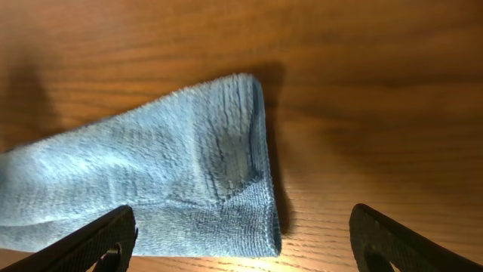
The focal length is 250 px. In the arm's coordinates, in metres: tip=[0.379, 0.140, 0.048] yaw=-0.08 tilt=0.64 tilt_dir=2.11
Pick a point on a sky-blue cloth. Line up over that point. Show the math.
Sky-blue cloth: at (170, 159)
Where the gripper would land: (274, 202)
Gap right in the picture ≈ -0.066 m
Gap up in the picture ≈ 0.024 m
Picture right, in the arm's axes = (cos(yaw), sin(yaw)) = (cos(-0.08), sin(-0.08)) = (0.997, -0.080)
Picture up, in the arm's axes = (-sin(yaw), cos(yaw)) = (0.080, 0.997)
Move = gap right × picture right + gap up × picture up = -0.066 × (0.997, -0.080) + 0.024 × (0.080, 0.997) = (-0.064, 0.029) m
New position = tip + move = (0.379, 0.140) + (-0.064, 0.029) = (0.315, 0.169) m
Length of the move = √((-0.064)² + 0.029²) = 0.070 m
Lined up before the move (within 0.02 m)? 0.070 ≥ 0.02, so no
